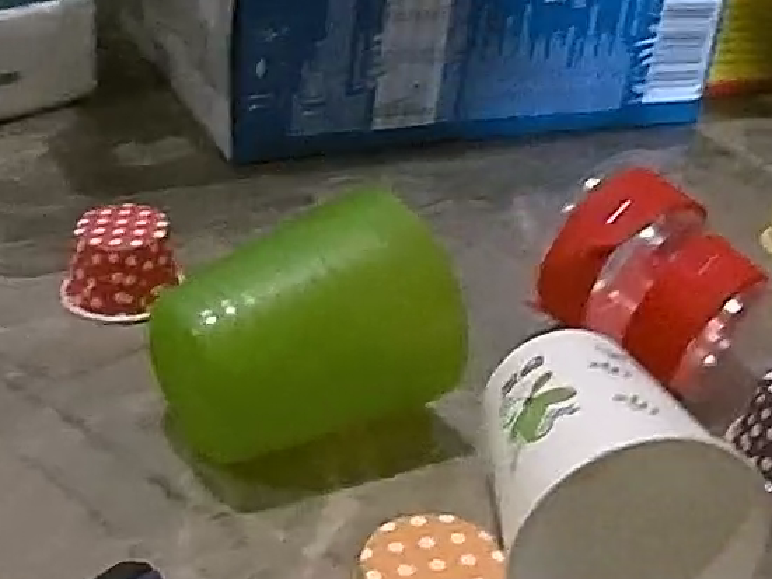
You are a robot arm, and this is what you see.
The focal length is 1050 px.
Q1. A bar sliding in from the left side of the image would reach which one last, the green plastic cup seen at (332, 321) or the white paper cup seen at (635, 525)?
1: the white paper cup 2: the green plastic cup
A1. 1

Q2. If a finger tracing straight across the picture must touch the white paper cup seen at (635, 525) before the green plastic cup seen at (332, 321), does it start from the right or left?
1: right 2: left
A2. 1

